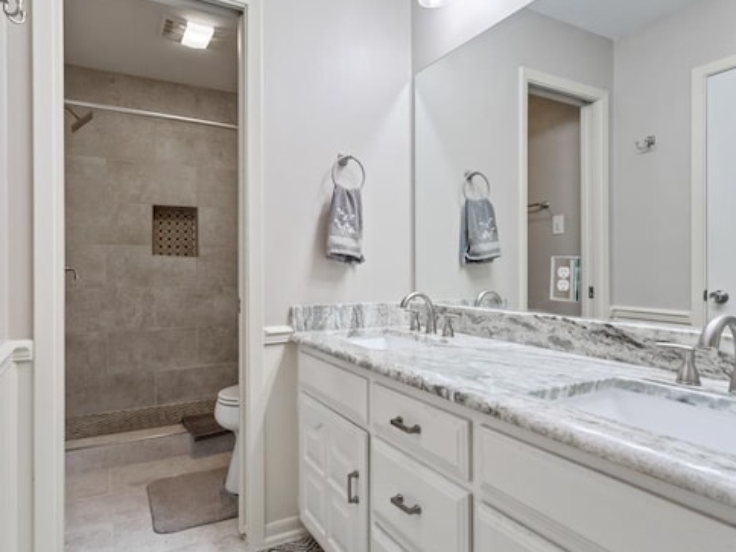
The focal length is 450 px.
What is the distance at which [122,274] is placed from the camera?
2976 millimetres

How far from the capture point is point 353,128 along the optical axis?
2011mm

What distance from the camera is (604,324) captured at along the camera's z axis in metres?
1.38

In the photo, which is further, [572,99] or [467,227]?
[467,227]

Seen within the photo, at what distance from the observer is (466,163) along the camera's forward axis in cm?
199

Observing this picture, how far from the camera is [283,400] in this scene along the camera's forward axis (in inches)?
74.3

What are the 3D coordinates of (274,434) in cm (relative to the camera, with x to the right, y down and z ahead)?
(-39, 65, 187)

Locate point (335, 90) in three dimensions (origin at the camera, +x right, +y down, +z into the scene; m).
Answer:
(-0.15, -0.82, 1.96)

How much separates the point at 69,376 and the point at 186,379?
2.38ft

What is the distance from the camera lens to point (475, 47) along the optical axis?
186 cm

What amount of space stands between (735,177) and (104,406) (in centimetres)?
333

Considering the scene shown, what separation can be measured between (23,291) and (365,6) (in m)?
1.81

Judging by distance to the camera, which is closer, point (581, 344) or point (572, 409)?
point (572, 409)

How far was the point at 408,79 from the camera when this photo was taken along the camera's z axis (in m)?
2.16

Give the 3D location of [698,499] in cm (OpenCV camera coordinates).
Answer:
(43, 29, 63)

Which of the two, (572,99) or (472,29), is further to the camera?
(472,29)

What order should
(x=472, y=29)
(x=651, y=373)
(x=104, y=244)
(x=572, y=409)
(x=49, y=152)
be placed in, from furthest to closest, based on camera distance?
1. (x=104, y=244)
2. (x=472, y=29)
3. (x=49, y=152)
4. (x=651, y=373)
5. (x=572, y=409)

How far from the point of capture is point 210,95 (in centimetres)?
324

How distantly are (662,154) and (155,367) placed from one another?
3063mm

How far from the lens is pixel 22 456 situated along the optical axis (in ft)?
4.52

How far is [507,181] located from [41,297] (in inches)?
68.2

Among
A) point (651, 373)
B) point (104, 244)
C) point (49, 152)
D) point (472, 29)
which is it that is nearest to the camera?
point (651, 373)

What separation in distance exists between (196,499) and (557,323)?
1834mm
